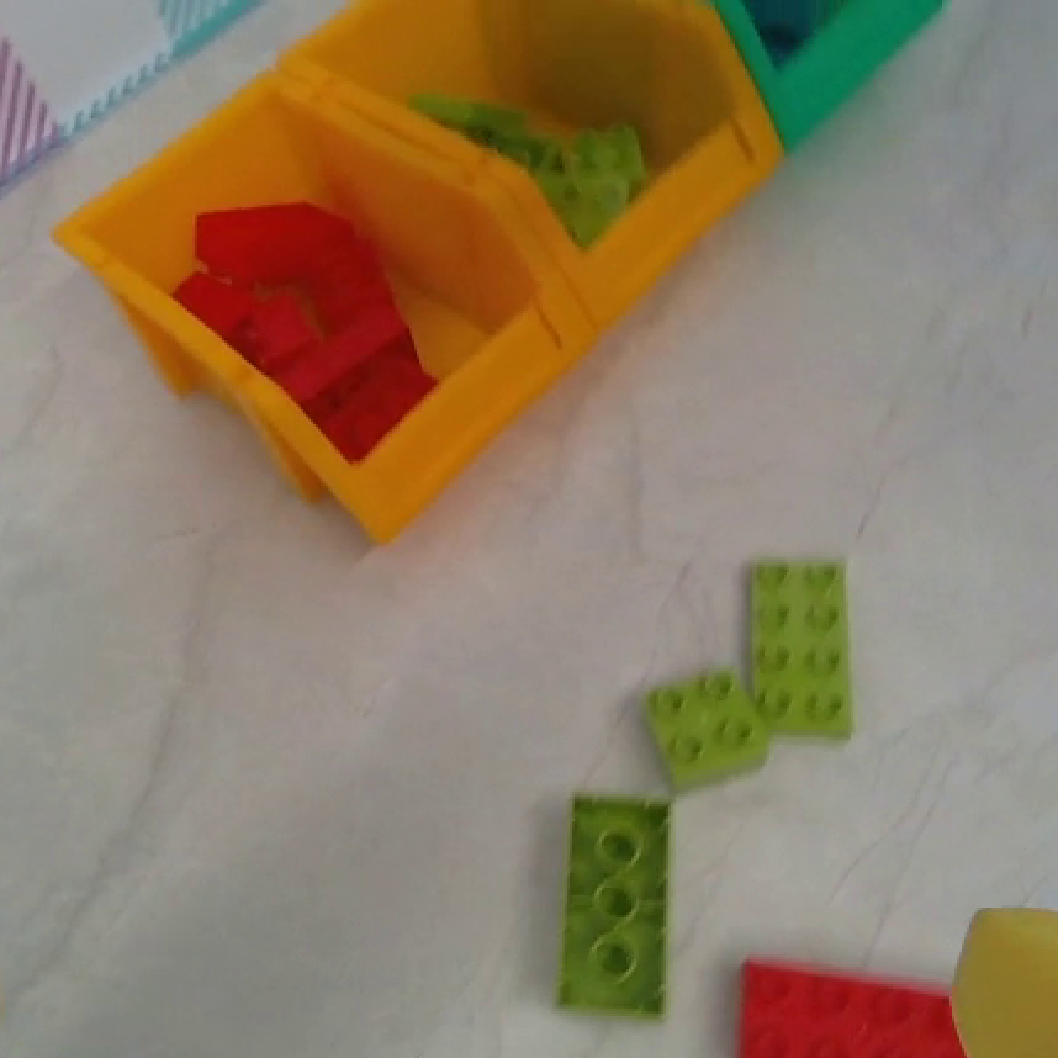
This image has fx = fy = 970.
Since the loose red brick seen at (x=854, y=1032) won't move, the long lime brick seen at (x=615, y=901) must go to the right in the image to meet it.
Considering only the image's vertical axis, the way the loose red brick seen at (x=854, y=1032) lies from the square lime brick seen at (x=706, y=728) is down.
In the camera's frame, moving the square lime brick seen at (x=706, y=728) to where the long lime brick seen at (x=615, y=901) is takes 32 mm to the left, 49 mm down and 20 mm back.
